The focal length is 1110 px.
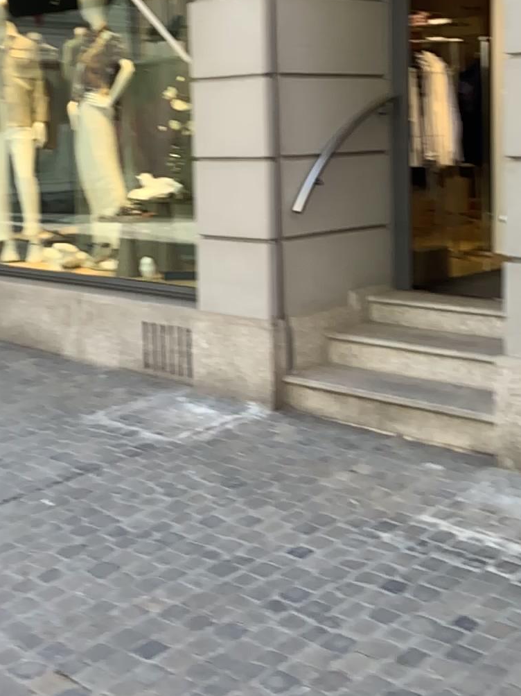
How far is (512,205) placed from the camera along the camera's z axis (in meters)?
4.44

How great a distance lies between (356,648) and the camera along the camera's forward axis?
3.25 m

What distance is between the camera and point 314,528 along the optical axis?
160 inches

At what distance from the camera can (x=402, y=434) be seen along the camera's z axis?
5033 millimetres

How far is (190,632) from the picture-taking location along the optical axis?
3367 millimetres

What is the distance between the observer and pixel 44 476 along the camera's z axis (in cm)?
467
